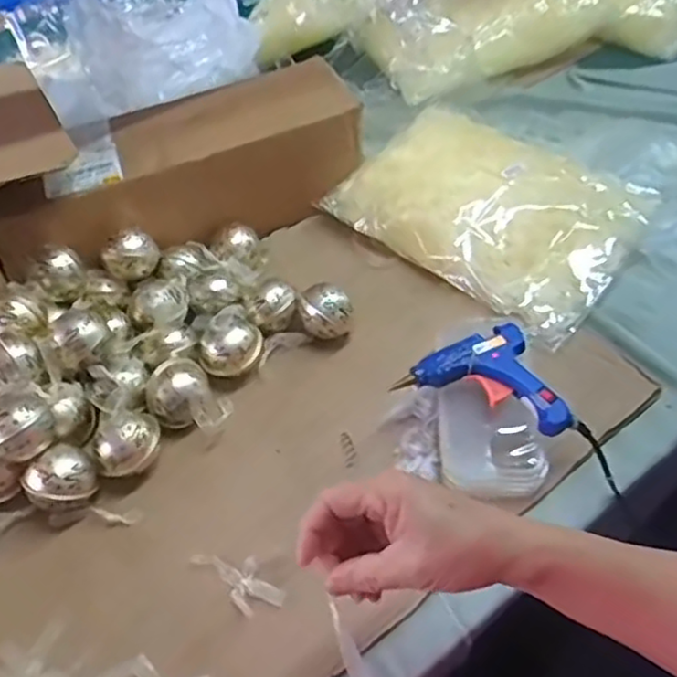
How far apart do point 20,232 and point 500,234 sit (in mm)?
482

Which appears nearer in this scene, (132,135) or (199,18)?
(132,135)

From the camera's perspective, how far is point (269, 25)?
3.262 feet

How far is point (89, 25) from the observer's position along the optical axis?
2.373 ft

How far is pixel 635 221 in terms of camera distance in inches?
29.92

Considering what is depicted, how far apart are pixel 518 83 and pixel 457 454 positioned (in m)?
0.598

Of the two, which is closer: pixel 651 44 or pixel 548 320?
pixel 548 320

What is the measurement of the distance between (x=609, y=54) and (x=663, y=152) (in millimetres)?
277

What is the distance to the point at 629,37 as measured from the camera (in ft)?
3.544

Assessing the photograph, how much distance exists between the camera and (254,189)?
0.753 m

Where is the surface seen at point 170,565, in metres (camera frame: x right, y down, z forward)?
(-0.132, 0.178, 0.547)

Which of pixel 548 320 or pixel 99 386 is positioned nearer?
pixel 99 386

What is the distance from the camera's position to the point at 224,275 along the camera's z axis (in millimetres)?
696

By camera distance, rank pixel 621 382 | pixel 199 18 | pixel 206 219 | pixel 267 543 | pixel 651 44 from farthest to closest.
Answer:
1. pixel 651 44
2. pixel 199 18
3. pixel 206 219
4. pixel 621 382
5. pixel 267 543

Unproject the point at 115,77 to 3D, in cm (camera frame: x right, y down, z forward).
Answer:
(-24.6, -28.8, 75.6)

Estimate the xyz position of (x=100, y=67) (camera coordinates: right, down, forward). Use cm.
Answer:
(-26.0, -29.5, 74.6)

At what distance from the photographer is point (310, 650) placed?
51.0cm

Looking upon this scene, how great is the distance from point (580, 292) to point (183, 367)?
1.318 feet

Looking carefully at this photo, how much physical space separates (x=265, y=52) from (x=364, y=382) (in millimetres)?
598

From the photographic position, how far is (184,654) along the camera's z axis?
510 millimetres

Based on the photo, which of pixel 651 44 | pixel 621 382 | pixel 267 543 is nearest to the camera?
pixel 267 543

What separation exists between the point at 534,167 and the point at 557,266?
12.7 centimetres

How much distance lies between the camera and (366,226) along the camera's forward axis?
2.536ft
